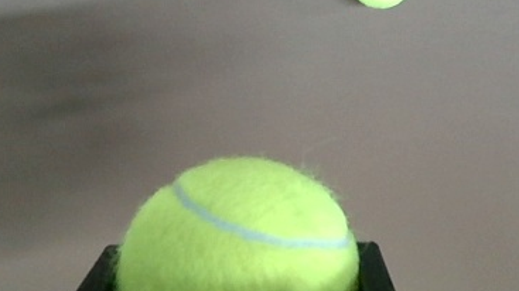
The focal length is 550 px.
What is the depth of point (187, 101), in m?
0.57
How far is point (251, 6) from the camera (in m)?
0.53
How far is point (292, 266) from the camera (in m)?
0.12
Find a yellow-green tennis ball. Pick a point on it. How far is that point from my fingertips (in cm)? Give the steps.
Where the fingertips would meet: pixel (241, 264), depth ~ 16.4 cm
Yellow-green tennis ball: pixel (238, 260), depth ~ 11.6 cm
Forward = object depth - fingertip depth = 11.6 - 16.4 = -4.8 cm
Right of the fingertips ~ 0.2 cm
Down from the fingertips ~ -1.8 cm
Straight-line distance = sqrt(forward**2 + right**2 + down**2) = sqrt((-4.8)**2 + 0.2**2 + (-1.8)**2) = 5.1 cm
